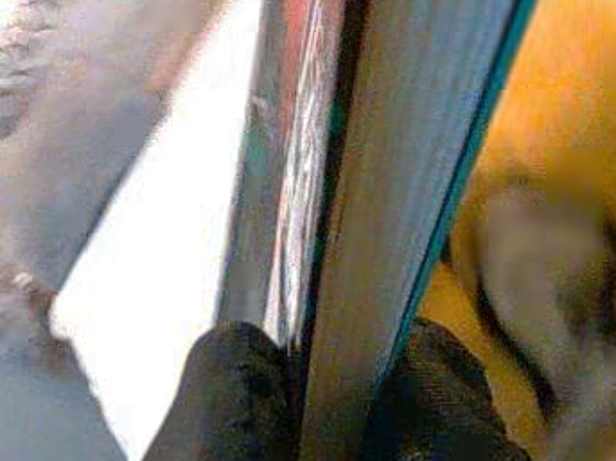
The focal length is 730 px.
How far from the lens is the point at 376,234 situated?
2.41 inches

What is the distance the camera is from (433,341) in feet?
0.258

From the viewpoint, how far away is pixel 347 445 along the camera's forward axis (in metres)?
0.074

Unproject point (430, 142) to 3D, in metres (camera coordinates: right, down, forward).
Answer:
(0.009, -0.007, 0.058)

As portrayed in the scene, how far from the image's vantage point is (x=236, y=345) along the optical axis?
3.05 inches

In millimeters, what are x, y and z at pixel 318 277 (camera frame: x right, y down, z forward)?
(1, 4, 64)

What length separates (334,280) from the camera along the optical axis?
6.4 centimetres

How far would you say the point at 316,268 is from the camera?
63 millimetres

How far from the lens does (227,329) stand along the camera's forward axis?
83 millimetres

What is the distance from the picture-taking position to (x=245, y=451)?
63 mm

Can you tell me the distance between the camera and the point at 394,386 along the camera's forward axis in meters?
0.072
